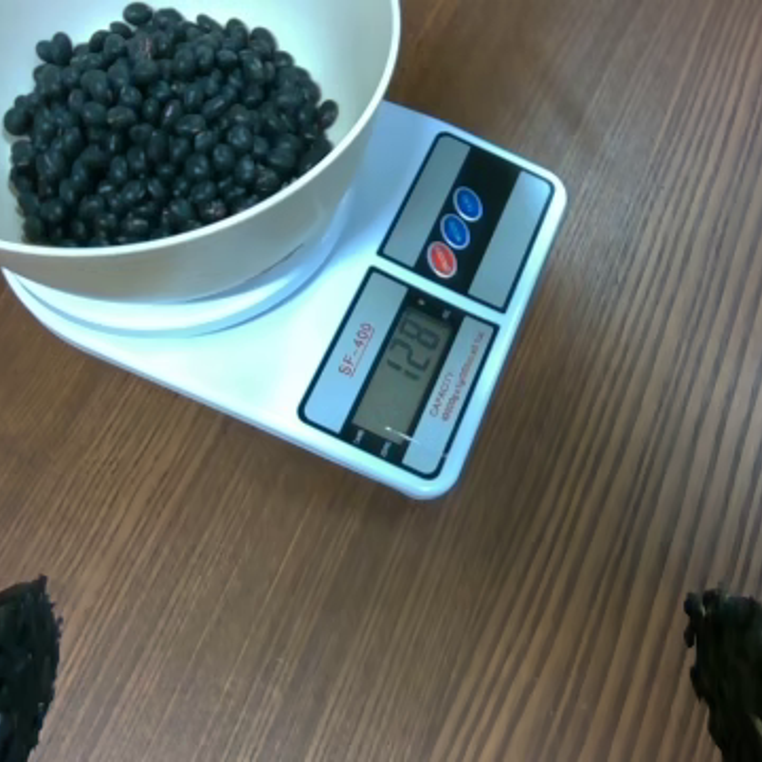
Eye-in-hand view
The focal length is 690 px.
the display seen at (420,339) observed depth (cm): 26
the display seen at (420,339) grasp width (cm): 2
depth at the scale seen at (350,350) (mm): 257
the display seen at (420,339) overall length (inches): 2
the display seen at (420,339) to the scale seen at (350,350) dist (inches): 1
